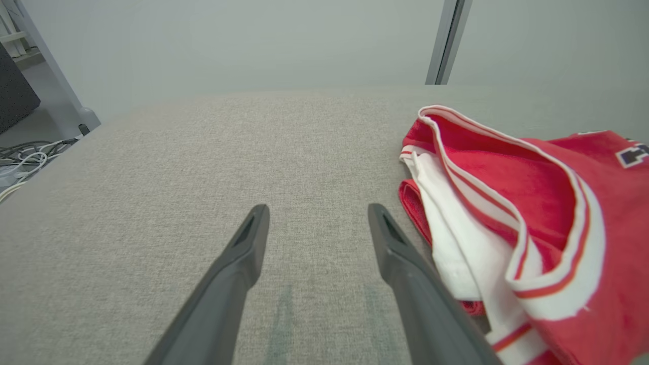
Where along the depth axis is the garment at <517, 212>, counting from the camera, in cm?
14.2 cm.

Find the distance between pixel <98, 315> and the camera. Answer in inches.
The camera is 5.3 in from pixel <98, 315>.

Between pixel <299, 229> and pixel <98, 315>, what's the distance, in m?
About 0.126 m apart.

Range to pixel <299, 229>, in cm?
Looks like 17.2 cm.

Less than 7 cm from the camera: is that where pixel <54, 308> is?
nope

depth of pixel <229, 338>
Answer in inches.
I'd say 2.7 in.

